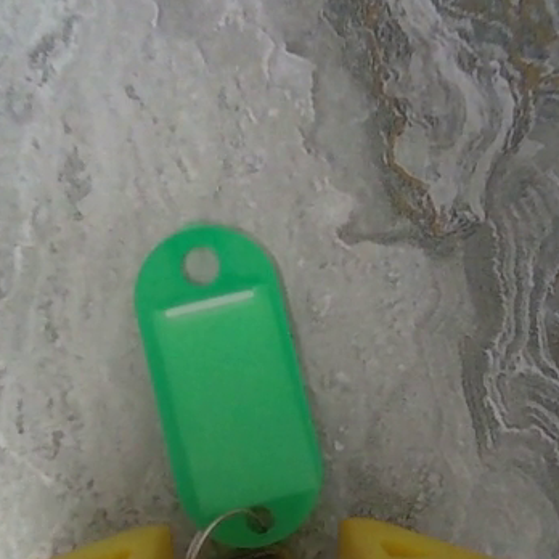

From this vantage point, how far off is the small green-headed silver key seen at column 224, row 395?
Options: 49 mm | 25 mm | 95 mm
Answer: 95 mm
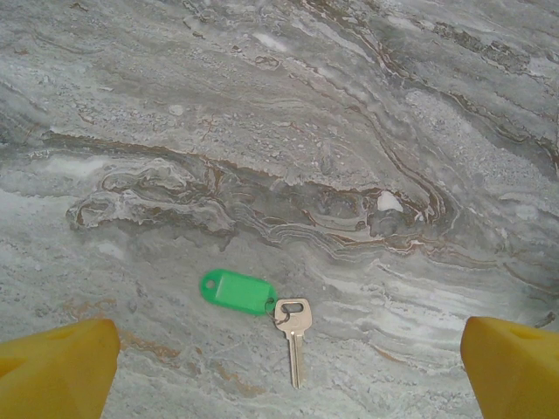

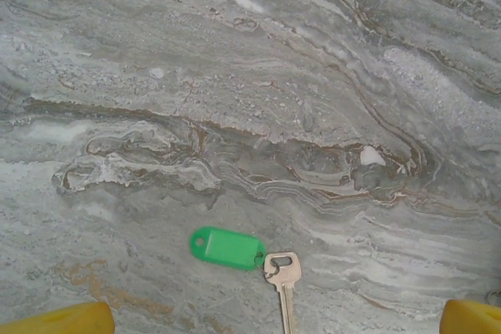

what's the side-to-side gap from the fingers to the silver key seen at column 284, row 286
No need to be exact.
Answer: right: 6 mm
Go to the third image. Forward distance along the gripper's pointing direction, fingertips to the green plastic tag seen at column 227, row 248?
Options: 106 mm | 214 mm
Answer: 106 mm
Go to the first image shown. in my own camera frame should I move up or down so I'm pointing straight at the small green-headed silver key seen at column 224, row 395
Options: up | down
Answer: up
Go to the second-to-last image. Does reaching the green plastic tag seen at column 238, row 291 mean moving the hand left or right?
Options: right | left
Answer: left
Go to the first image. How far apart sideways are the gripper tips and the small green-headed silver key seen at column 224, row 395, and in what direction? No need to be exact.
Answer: left: 5 mm
